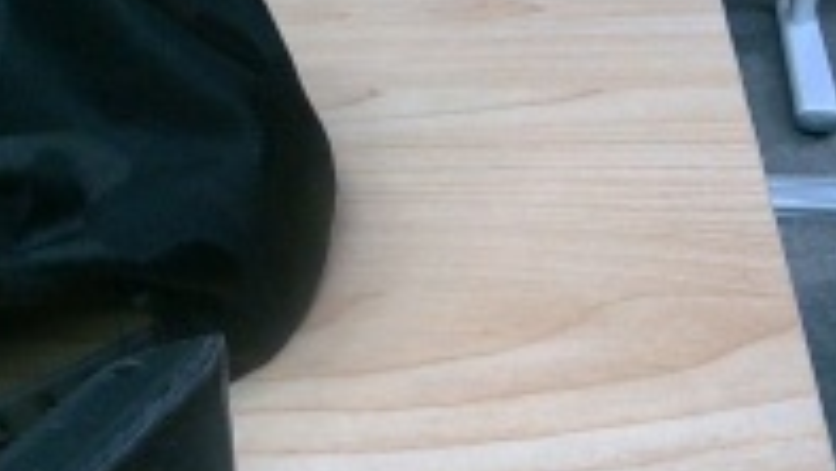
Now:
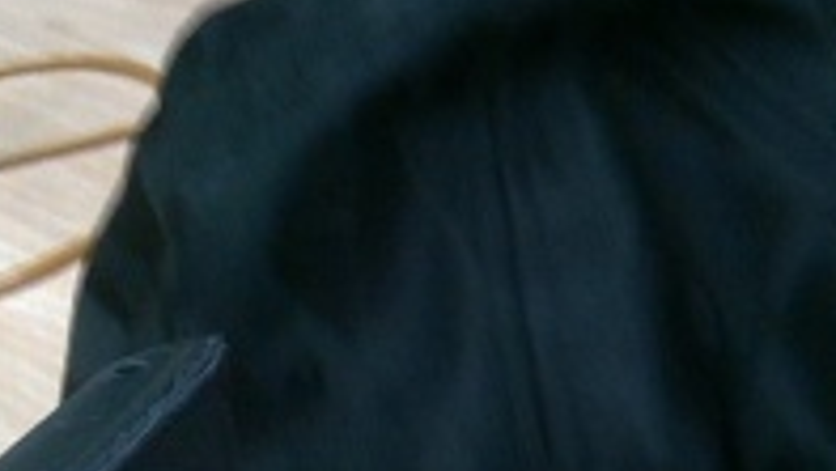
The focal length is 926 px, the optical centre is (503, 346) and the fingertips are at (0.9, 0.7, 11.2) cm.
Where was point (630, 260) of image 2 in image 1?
out of view
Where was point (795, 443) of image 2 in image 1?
[47, 110]
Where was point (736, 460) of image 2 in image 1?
out of view
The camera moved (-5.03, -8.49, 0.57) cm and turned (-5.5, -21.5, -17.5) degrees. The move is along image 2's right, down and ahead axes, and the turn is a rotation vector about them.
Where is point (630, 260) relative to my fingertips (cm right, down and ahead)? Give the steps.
Same point in image 1: out of view, so can't triangulate
Estimated depth ≈ 15.6 cm
Right of the camera = (x - centre x) * depth / focal length = (630 - 503) * 15.6 / 926 = 2.1 cm
Down from the camera = (y - centre y) * depth / focal length = (260 - 346) * 15.6 / 926 = -1.4 cm
Offset = (right, down, depth) - fingertips = (2.1, -1.4, 15.6) - (0.9, 0.7, 11.2) = (1.2, -2.1, 4.4) cm
Between the fingers? no
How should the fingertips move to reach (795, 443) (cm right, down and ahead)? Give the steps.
Same point in image 1: (47, 110)
Lens distortion: small
Corrected for the turn = (47, 110) rotated by (5.5, 21.5, 17.5) degrees = (511, -31)
Parallax in y = -31 - 443 = -474 px
Pixels from centre = -31 - 346 = -377 px
Depth = (focal length * move down - pixels from centre * move ahead) / parallax = (926 * (-8.49) - (-377) * 0.57) / (-474) = (-7861.74 - (-214.89)) / (-474) = -7646.85 / (-474) = 16.1 cm
Right of the camera = (x - centre x) * depth / focal length = (795 - 503) * 16.1 / 926 = 5.1 cm
Down from the camera = (y - centre y) * depth / focal length = (443 - 346) * 16.1 / 926 = 1.7 cm
Offset = (right, down, depth) - fingertips = (5.1, 1.7, 16.1) - (0.9, 0.7, 11.2) = (4.2, 1.0, 4.9) cm
Between the fingers? no
